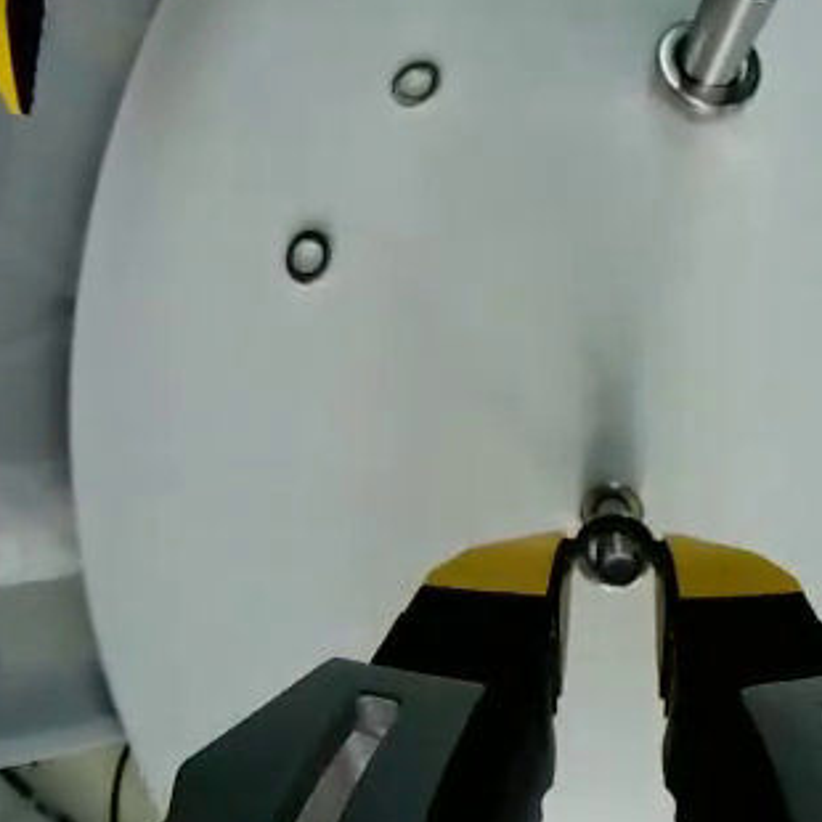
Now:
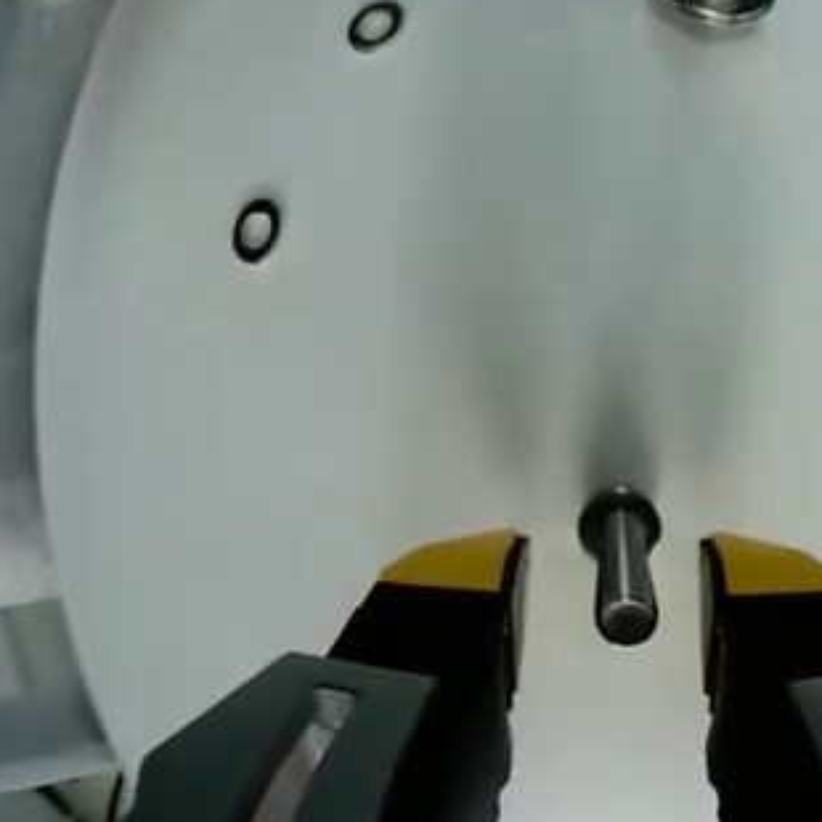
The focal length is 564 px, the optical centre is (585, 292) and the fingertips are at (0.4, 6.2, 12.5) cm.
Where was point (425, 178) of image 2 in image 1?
[458, 227]
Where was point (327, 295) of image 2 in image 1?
[370, 320]
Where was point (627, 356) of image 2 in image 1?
[623, 389]
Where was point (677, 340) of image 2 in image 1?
[663, 378]
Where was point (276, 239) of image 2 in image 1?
[326, 267]
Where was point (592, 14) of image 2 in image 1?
[602, 93]
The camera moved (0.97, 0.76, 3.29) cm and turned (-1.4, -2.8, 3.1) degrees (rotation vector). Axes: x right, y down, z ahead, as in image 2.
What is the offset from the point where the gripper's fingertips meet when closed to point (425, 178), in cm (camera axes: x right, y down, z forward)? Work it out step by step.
In image 1: (458, 227)
Lens distortion: small
Corrected for the turn = (458, 227) rotated by (1.4, 2.8, -3.1) degrees = (483, 220)
Disparity in x = 483 - 425 = 58 px
Pixels from centre = 483 - 585 = -102 px
Depth = (focal length * move right - pixels from centre * move ahead) / disparity = (564 * 0.97 - (-102) * 3.29) / 58 = (547.08 - (-335.58)) / 58 = 882.66 / 58 = 15.2 cm
Right of the camera ~ -4.5 cm
Down from the camera ~ -3.2 cm
Offset = (right, down, depth) - fingertips = (-4.5, -3.2, 15.2) - (0.4, 6.2, 12.5) = (-4.9, -9.4, 2.7) cm
If I closed now, would that point be between the fingertips? no
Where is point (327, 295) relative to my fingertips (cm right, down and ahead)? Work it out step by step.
In image 1: (370, 320)
Lens distortion: significant, but it mostly cancels in the depth
Corrected for the turn = (370, 320) rotated by (1.4, 2.8, -3.1) degrees = (403, 316)
Disparity in x = 403 - 327 = 76 px
Pixels from centre = 403 - 585 = -182 px
Depth = (focal length * move right - pixels from centre * move ahead) / disparity = (564 * 0.97 - (-182) * 3.29) / 76 = (547.08 - (-598.78)) / 76 = 1145.86 / 76 = 15.1 cm
Right of the camera ~ -7.4 cm
Down from the camera ~ 0.1 cm
Offset = (right, down, depth) - fingertips = (-7.4, 0.1, 15.1) - (0.4, 6.2, 12.5) = (-7.8, -6.1, 2.6) cm
If I closed now, would that point be between the fingertips? no
